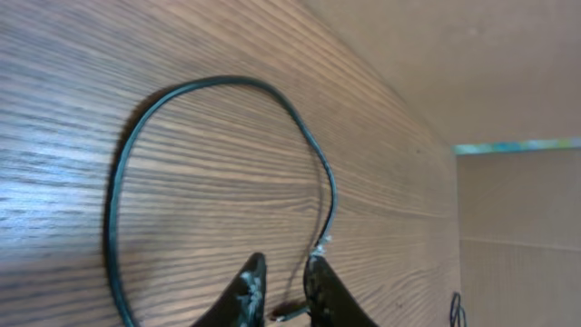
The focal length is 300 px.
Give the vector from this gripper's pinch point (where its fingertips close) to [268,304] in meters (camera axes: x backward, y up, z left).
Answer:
(-0.098, -0.059, 0.014)

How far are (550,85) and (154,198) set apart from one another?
0.500 meters

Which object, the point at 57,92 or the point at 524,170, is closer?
the point at 57,92

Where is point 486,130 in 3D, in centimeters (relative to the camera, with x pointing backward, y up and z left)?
(-57.8, 6.7, -38.5)

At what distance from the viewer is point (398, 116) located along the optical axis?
417 mm

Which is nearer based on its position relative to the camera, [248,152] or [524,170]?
[248,152]

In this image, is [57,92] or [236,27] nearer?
[57,92]

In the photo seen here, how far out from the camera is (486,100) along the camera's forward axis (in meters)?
0.450

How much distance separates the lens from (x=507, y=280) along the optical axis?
65.9cm

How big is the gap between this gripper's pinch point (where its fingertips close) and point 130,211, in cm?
8.1

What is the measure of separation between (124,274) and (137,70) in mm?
93

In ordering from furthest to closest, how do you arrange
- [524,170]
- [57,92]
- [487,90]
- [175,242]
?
[524,170], [487,90], [175,242], [57,92]

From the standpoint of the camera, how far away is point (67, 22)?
0.386 ft

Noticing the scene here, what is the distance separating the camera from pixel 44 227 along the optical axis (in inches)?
4.25

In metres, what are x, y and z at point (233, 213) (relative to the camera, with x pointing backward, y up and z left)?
(-0.177, -0.029, 0.035)

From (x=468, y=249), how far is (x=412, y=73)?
540 millimetres

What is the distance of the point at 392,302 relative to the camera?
35.7cm

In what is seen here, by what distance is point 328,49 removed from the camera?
10.97 inches

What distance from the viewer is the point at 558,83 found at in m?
0.386

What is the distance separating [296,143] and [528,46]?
28.4 cm

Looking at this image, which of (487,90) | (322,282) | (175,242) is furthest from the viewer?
(487,90)

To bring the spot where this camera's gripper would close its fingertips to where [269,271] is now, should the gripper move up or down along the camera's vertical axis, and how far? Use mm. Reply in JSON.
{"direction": "down", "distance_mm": 38}

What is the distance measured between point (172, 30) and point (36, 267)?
12.1 cm

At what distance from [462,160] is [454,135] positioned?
0.177 metres

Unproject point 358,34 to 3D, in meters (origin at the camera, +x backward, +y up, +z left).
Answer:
(-0.303, 0.133, -0.069)

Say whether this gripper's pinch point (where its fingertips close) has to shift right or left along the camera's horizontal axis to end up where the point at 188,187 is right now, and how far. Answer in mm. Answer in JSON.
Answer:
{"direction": "left", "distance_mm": 53}

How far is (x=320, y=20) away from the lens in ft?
0.895
